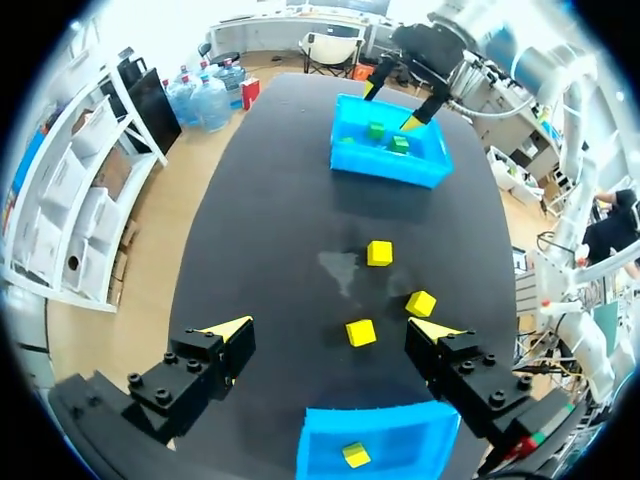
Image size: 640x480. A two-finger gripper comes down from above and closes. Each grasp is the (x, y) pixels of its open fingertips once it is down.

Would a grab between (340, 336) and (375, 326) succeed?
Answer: Yes

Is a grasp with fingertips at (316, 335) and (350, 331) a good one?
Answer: No

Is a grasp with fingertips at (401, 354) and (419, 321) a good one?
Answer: No

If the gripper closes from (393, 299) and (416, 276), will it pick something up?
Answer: No

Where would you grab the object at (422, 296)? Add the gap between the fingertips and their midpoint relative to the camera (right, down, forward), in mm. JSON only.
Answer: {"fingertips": [[410, 321], [427, 291]], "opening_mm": 58, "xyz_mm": [142, 98, 300]}

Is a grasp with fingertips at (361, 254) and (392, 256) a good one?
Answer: Yes

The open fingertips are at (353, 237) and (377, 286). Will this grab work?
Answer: No

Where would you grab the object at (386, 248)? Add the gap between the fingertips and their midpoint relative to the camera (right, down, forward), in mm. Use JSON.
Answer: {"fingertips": [[362, 238], [391, 273]], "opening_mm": 71, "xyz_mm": [74, 18, 320]}

